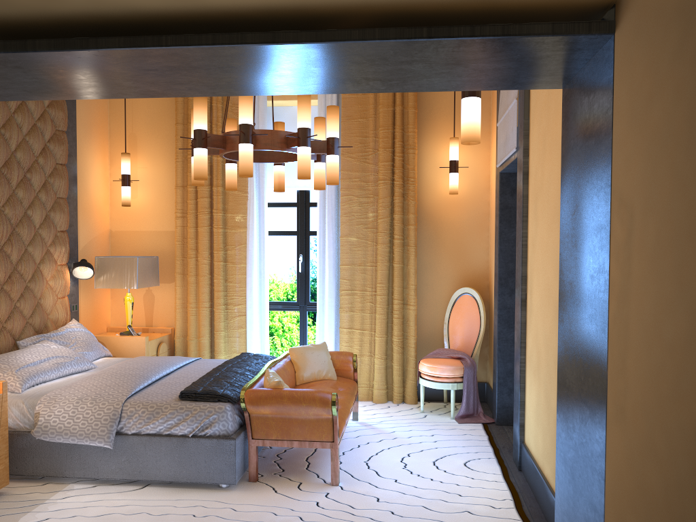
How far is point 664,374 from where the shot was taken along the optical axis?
135 cm

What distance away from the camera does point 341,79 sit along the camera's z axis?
2151 millimetres

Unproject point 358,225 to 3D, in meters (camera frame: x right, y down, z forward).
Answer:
(0.10, -0.47, 5.89)

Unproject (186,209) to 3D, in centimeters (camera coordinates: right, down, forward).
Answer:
(-162, -65, 606)

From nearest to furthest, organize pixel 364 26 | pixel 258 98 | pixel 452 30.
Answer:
pixel 452 30 → pixel 364 26 → pixel 258 98

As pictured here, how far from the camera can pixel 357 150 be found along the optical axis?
5.86 metres

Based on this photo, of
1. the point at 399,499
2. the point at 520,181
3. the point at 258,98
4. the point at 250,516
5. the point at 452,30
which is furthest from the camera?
the point at 258,98

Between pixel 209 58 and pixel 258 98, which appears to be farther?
pixel 258 98

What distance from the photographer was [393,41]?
5.77 ft

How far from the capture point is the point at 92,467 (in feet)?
12.4

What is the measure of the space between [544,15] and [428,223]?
13.8ft

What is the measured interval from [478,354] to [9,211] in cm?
412

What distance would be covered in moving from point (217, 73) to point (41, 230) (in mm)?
3600

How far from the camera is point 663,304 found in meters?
1.36

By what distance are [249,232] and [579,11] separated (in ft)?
15.0

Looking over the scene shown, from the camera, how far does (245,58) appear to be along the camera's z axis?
6.32 ft

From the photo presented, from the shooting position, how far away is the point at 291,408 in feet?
12.4

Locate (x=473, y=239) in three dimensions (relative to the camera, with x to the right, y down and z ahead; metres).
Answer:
(1.23, -0.34, 5.93)

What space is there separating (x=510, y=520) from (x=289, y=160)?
279 cm

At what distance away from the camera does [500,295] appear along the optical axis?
513 centimetres

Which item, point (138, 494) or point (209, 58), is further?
point (138, 494)

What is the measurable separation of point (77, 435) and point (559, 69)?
335 cm

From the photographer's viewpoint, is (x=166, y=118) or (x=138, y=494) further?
(x=166, y=118)
